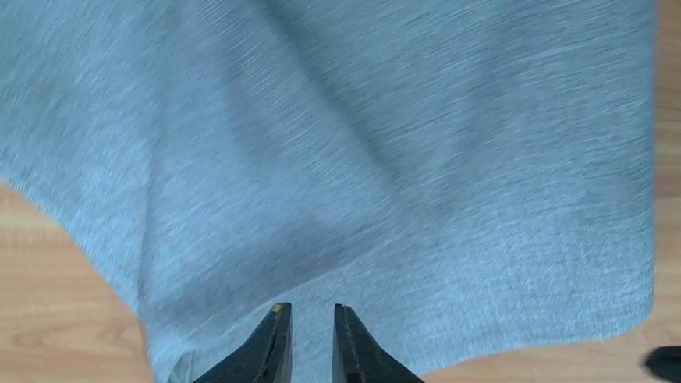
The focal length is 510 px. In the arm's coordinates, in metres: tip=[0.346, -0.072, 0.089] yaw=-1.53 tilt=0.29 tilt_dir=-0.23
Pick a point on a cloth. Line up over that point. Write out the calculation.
Cloth: pixel (317, 137)
Spot straight below the gripper: (300, 192)
Offset right in the picture ~ 0.007 m
Offset up in the picture ~ 0.025 m
Picture right, in the arm's axes = (cos(yaw), sin(yaw)) = (cos(-1.53), sin(-1.53)) = (0.041, -0.999)
Picture up, in the arm's axes = (-sin(yaw), cos(yaw)) = (0.999, 0.041)
Move = offset right * picture right + offset up * picture up = 0.007 * (0.041, -0.999) + 0.025 * (0.999, 0.041) = (0.025, -0.006) m
Goal = tip + move = (0.346, -0.072) + (0.025, -0.006) = (0.371, -0.078) m
Length of the move = sqrt(0.025**2 + (-0.006)**2) = 0.026 m
Lined up to begin with (within 0.02 m)? 0.026 >= 0.02, so no
